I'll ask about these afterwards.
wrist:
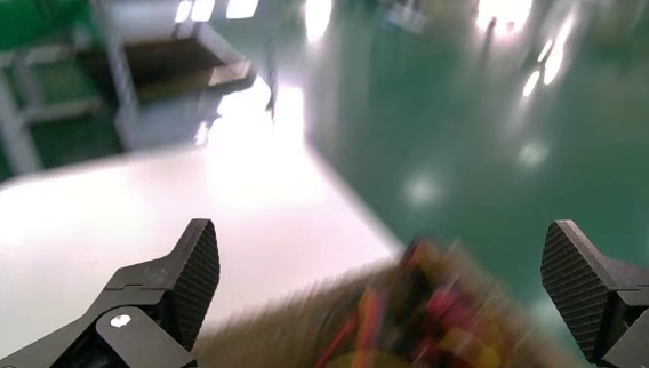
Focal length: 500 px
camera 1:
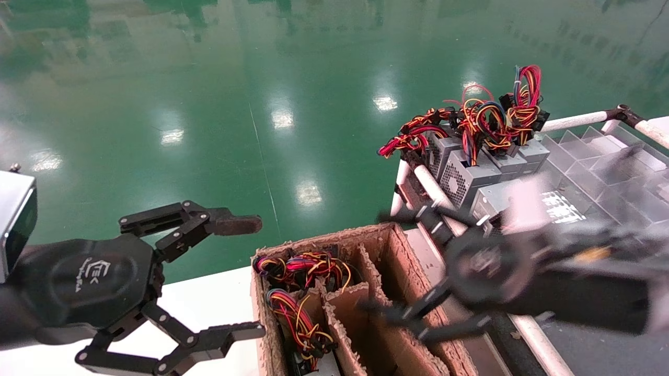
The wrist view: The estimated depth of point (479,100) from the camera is 9.3 feet.
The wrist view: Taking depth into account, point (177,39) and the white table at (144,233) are 5.3 feet apart.
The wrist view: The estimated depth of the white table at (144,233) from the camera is 2.8 feet.
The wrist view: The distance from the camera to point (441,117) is 8.8 feet.
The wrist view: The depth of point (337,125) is 8.5 feet.
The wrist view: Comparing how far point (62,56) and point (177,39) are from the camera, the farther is point (62,56).
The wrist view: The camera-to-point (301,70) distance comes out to 10.5 feet.
